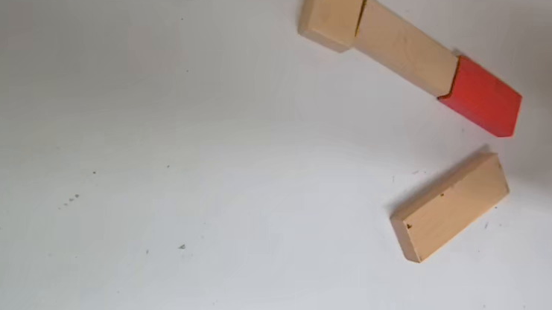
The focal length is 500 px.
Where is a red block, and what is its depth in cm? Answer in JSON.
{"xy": [484, 99], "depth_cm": 32.8}
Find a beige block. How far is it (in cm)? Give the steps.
Pixel: (395, 43)
Endpoints: (360, 20), (452, 81)
Apparent size = √((452 - 360)² + (81 - 20)²) = 110 px
Actual size ≈ 7.1 cm
Depth = focal length · actual size / apparent size = 500 · 7.1 / 110 = 32.3 cm
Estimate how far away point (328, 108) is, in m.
0.29
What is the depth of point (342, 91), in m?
0.29
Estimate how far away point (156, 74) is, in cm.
24.3
